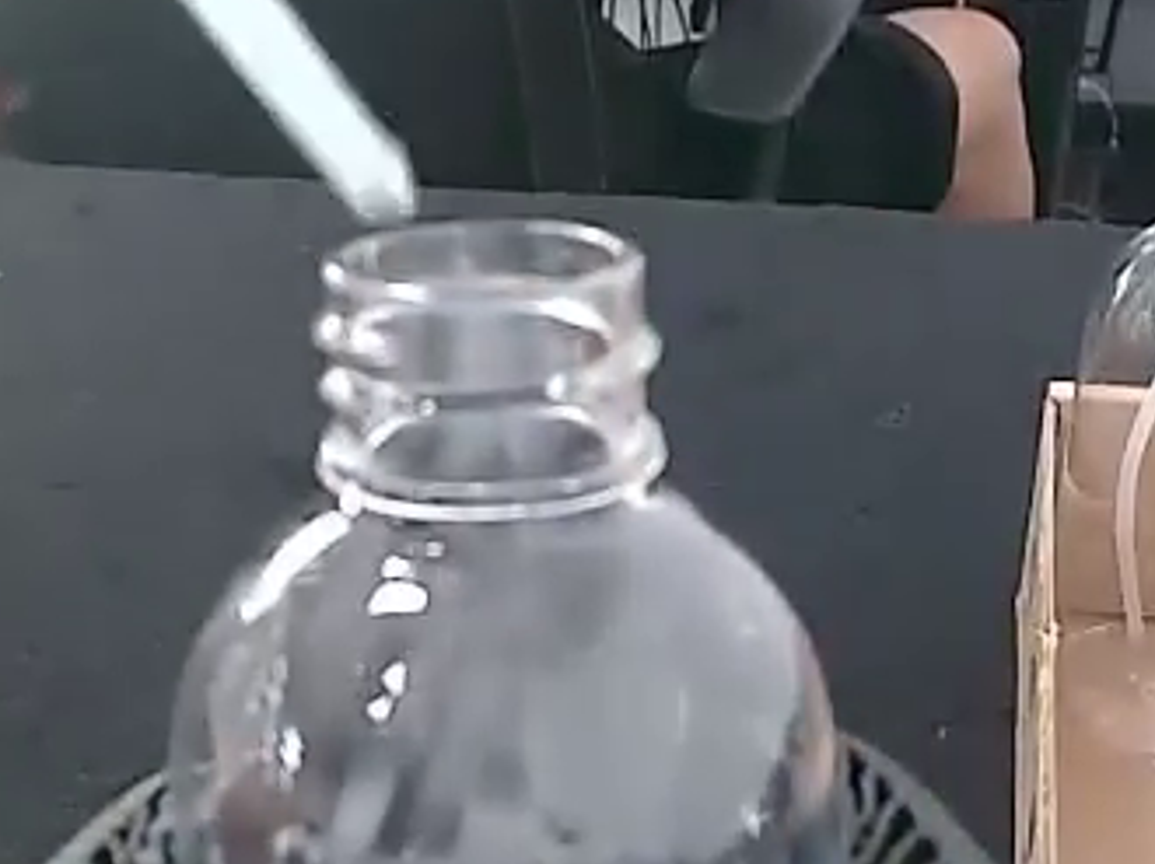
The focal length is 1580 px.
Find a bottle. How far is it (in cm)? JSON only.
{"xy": [505, 767], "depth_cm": 9.5}
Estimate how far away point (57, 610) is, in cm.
37.9
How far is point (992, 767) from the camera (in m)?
0.33
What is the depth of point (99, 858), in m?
0.11
